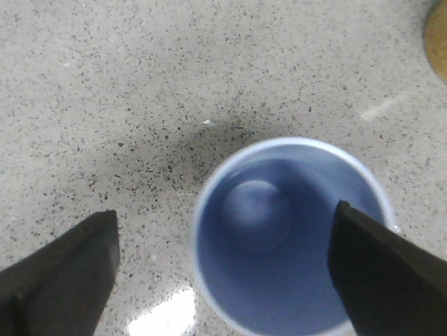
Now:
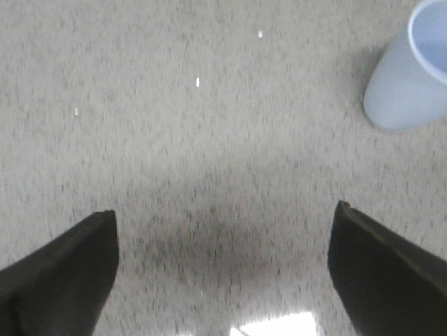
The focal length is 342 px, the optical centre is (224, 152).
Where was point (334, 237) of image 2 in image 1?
on the gripper
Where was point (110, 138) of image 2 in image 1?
out of view
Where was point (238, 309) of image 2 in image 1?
out of view
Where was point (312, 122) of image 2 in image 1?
[160, 273]
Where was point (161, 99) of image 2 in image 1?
out of view
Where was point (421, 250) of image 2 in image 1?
on the gripper
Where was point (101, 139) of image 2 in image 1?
out of view
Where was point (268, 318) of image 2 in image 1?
out of view
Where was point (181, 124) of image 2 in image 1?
out of view
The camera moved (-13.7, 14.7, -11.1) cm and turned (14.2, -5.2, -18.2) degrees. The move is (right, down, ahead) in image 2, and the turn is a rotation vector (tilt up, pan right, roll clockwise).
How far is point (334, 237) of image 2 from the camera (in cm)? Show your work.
In image 1: it moves with the camera, so can't triangulate
Depth ≈ 10.7 cm
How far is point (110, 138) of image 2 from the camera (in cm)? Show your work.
In image 1: out of view, so can't triangulate
Depth ≈ 30.8 cm
